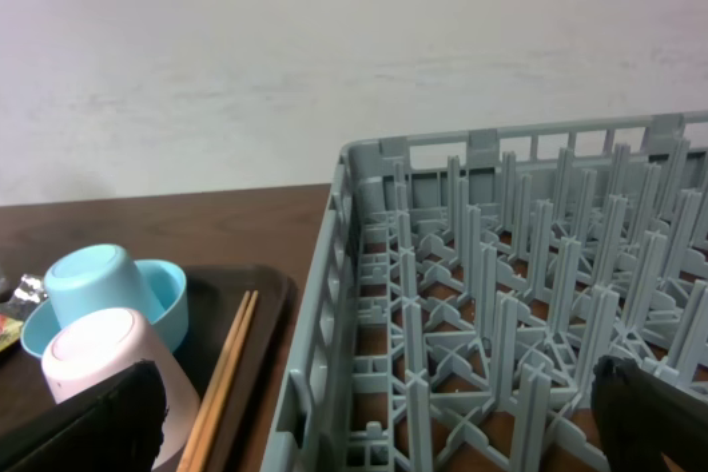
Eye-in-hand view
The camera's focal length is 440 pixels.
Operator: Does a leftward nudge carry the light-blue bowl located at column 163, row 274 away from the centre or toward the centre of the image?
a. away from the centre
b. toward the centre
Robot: a
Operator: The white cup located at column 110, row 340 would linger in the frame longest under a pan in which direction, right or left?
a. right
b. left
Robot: b
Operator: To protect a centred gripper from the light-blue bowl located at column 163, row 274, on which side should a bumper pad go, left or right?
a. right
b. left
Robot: b
